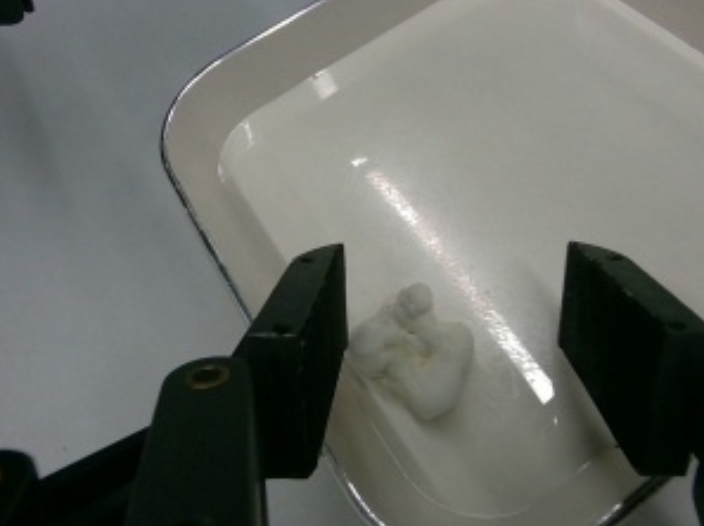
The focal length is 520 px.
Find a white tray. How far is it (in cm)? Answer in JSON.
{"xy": [487, 112], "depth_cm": 14.8}
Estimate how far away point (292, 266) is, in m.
0.09
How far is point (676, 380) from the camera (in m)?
0.07
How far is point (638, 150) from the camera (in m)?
0.13
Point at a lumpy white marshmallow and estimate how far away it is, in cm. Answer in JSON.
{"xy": [411, 351], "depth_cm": 10.7}
